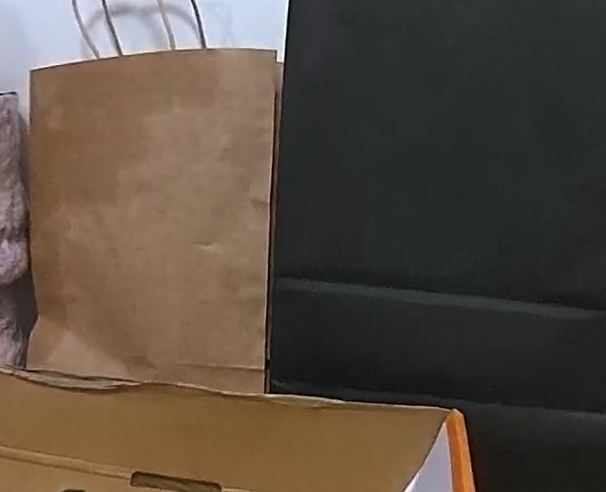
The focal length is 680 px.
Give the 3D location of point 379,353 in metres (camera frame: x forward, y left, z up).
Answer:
(0.399, -0.045, -0.064)

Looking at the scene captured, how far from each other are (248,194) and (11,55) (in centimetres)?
26.9

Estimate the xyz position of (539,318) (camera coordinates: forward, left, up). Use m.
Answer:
(0.373, -0.135, -0.040)

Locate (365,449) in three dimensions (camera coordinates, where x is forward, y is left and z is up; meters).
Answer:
(0.375, -0.036, -0.115)

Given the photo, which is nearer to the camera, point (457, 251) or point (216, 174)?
point (457, 251)

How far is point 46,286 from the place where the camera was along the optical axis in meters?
0.52

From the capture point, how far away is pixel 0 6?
1.753ft

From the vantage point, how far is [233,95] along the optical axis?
450mm

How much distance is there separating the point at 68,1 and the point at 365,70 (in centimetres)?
29.0

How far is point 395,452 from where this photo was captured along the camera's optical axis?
1.222ft

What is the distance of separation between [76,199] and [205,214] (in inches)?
4.29

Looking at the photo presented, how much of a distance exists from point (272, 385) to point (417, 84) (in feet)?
0.66

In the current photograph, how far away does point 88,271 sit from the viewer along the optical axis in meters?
0.49

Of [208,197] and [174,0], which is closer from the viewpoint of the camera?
[208,197]

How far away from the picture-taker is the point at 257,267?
1.500ft

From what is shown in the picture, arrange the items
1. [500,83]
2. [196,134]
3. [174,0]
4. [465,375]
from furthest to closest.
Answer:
[174,0] > [196,134] > [465,375] > [500,83]

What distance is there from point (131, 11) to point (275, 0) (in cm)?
11.8

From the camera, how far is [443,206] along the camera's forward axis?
1.238 feet

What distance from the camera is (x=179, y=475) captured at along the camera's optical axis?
1.316 feet

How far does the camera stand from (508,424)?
0.39 m

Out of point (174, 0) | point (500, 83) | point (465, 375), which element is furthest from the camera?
point (174, 0)

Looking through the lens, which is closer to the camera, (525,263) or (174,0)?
(525,263)

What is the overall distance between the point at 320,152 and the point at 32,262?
272mm
